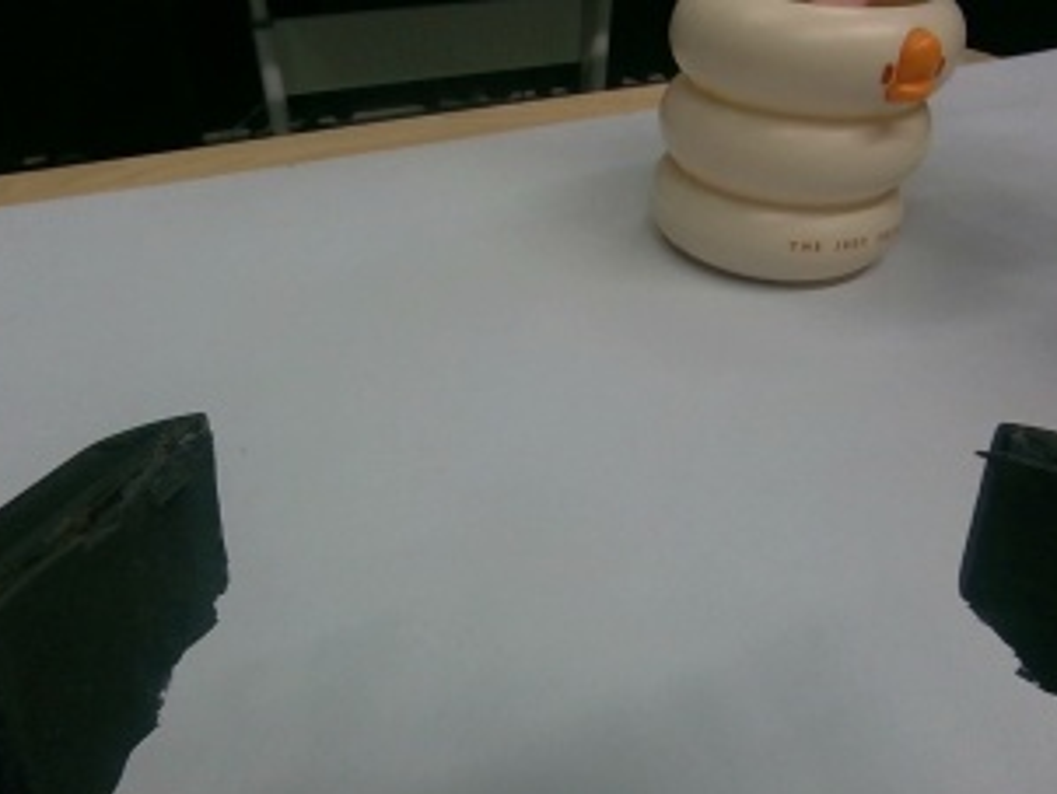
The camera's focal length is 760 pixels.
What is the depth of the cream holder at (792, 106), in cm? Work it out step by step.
Physical size: about 9.6 cm
Opposite edges: (661, 118), (925, 148)
Apparent size = sqrt((925 - 661)^2 + (148 - 118)^2) = 266 px
Depth = focal length * physical size / apparent size = 760 * 9.6 / 266 = 27.4 cm
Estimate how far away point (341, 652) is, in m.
0.176
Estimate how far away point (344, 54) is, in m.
1.619
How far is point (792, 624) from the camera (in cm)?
18.3
